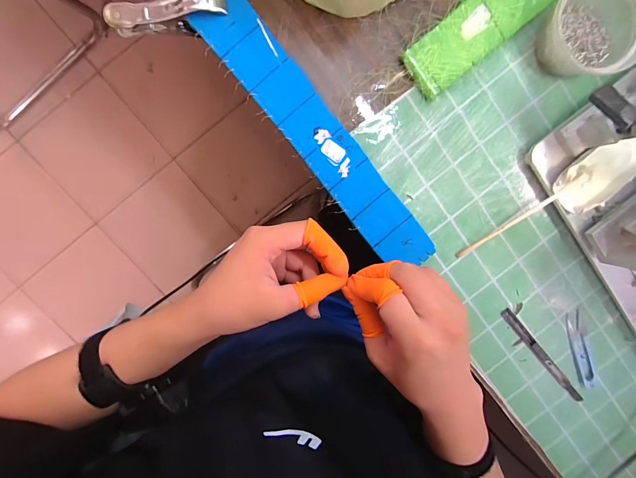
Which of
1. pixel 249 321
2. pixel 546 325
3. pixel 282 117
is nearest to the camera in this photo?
pixel 249 321

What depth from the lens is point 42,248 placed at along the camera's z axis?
950 mm

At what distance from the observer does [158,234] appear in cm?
96.1

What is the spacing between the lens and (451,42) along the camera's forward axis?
1.106 ft

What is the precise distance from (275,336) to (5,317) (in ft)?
5.791

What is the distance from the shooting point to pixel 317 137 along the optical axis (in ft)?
1.108

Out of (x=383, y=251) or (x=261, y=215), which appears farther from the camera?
(x=261, y=215)

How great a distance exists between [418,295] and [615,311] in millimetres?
326

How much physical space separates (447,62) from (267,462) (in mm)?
396

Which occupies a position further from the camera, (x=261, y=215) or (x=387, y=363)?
(x=261, y=215)

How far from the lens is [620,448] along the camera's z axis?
445 mm

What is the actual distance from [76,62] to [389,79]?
0.971m

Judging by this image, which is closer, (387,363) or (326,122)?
(387,363)

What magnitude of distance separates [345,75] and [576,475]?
0.601 m

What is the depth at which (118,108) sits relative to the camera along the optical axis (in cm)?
92.5

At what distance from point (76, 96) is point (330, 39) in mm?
918

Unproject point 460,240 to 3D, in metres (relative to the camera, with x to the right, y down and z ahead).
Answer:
(0.165, 0.002, 0.378)

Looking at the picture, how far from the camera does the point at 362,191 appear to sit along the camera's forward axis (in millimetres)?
350

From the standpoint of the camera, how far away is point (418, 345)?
0.790 ft

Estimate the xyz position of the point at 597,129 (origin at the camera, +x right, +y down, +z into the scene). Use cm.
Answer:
(27.7, -10.8, 32.2)

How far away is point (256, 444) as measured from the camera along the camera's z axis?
0.242 metres

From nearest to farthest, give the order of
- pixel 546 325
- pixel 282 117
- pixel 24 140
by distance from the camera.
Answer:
pixel 282 117 < pixel 546 325 < pixel 24 140

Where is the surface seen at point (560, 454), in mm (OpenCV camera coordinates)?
(327, 290, 438)
